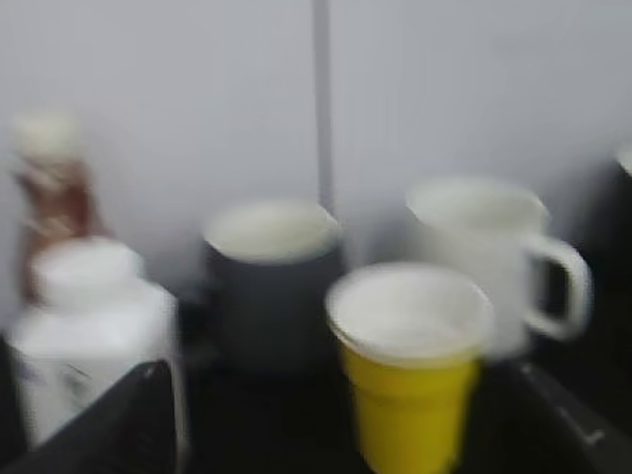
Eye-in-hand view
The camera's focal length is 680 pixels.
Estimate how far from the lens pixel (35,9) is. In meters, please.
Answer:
0.439
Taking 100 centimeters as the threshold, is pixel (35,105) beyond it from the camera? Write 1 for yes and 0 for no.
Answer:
0
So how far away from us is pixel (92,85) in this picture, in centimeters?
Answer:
46.8
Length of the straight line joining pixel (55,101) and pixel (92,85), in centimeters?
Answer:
2.7
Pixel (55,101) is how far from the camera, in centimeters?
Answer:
46.8
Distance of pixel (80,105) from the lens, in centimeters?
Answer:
47.2
